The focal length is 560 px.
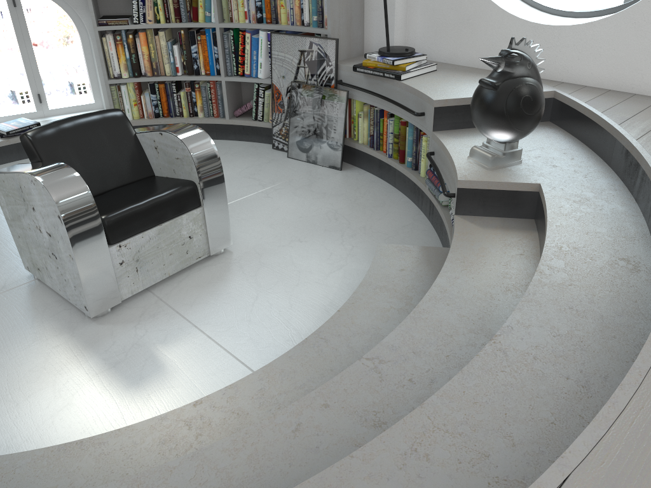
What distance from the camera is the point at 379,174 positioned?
3808 mm

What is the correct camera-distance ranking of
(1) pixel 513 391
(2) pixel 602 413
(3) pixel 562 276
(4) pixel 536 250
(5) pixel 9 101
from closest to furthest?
(2) pixel 602 413 < (1) pixel 513 391 < (3) pixel 562 276 < (4) pixel 536 250 < (5) pixel 9 101

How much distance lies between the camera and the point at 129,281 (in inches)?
101

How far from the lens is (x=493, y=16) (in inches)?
134

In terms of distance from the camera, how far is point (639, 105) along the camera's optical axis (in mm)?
2793

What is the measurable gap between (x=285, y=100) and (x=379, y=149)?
0.84 meters

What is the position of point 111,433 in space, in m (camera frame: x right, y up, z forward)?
(-0.65, -0.63, 1.71)

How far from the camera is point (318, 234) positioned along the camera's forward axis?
3.14 m

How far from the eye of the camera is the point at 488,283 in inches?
81.4

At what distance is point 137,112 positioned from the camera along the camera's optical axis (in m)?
4.54

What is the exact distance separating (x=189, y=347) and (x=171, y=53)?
2.77m

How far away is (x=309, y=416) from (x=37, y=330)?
59.8 inches

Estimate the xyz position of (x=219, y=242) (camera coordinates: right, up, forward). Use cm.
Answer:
(-55, -8, 292)

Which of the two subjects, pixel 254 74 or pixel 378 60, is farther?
pixel 254 74

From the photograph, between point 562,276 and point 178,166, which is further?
point 178,166

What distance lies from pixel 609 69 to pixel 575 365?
7.21ft

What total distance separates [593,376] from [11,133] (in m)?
4.25

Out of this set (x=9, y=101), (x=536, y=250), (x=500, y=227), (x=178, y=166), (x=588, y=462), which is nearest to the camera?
(x=588, y=462)

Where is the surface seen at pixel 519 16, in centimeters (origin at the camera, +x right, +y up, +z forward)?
(113, 123, 329)

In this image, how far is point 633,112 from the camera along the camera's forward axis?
8.85ft

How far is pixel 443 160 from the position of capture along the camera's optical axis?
2.90 m

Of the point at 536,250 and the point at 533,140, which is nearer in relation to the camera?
the point at 536,250

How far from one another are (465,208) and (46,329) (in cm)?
192
